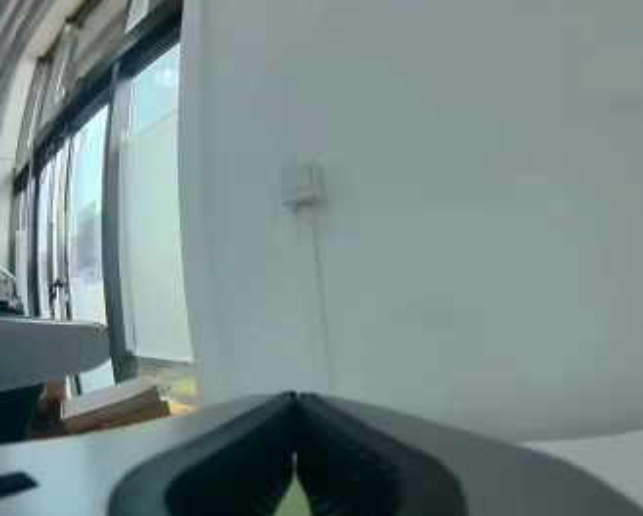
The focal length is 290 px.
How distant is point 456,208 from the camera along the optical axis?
501mm

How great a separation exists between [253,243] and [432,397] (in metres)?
0.493

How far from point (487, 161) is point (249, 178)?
0.512m

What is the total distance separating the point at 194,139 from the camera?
0.734 metres

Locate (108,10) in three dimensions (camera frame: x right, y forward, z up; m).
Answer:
(-2.221, 2.075, 2.630)

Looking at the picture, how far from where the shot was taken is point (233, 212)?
68.9cm

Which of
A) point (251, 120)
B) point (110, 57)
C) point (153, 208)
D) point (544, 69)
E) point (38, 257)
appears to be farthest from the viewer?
point (38, 257)

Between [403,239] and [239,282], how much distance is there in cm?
38.3

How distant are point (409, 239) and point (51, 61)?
485.0cm

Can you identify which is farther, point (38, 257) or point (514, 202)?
point (38, 257)

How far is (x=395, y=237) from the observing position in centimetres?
54.3

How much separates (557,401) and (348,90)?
2.379ft

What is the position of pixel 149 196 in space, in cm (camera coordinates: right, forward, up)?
(-88.3, 135.0, 31.5)

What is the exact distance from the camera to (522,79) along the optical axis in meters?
0.448

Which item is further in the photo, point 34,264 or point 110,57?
point 34,264

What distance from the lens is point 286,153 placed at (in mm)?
639

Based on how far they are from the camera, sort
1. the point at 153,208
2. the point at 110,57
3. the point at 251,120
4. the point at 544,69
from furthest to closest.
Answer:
the point at 110,57
the point at 153,208
the point at 251,120
the point at 544,69

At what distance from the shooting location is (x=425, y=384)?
50.9 centimetres

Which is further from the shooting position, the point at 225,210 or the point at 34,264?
the point at 34,264

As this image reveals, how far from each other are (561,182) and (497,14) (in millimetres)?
378

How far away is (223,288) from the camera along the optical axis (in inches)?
27.23

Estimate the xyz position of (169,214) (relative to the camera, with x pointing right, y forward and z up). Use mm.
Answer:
(-721, 1277, 207)

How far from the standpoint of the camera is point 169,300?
1.265 meters
